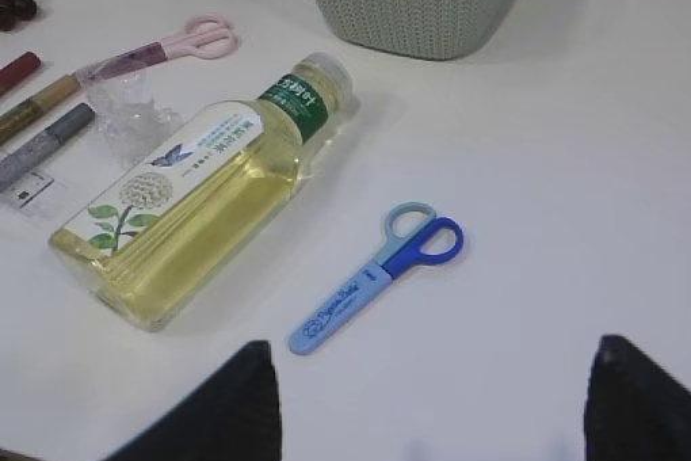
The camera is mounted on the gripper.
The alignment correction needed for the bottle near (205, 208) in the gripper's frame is 4.7 in to the left and 3.0 in down.
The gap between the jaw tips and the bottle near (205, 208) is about 11.1 in.
